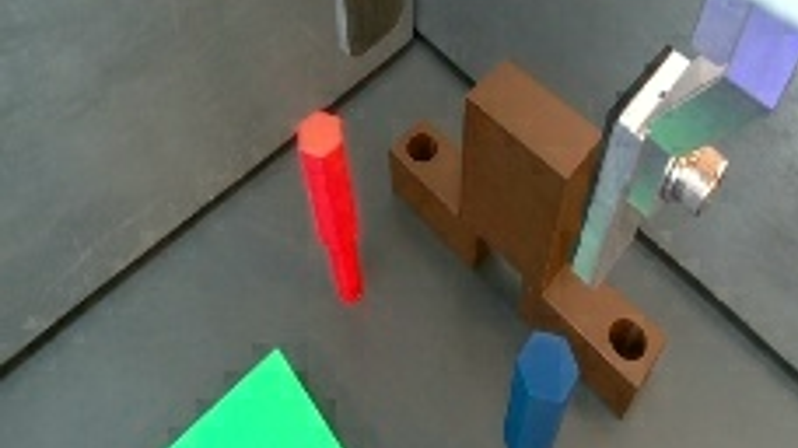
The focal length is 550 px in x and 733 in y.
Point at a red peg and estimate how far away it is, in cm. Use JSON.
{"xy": [323, 145], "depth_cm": 24.9}
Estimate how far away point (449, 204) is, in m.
0.324
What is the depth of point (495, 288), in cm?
33.2
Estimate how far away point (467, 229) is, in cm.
32.0
